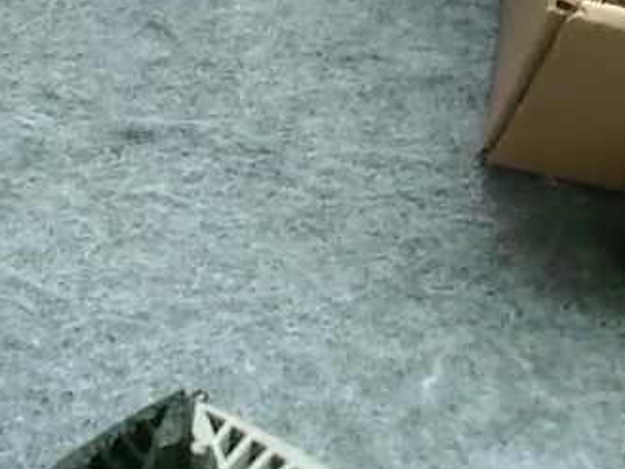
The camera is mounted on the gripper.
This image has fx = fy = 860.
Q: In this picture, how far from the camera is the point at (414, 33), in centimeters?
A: 23.1cm.
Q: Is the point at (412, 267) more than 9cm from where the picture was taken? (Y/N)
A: Y.
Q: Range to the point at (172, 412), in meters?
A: 0.121m.
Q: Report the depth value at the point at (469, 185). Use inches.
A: 8.3in.
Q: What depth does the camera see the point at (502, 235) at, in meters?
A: 0.204m.
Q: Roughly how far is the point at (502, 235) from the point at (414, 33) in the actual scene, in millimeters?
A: 62mm.
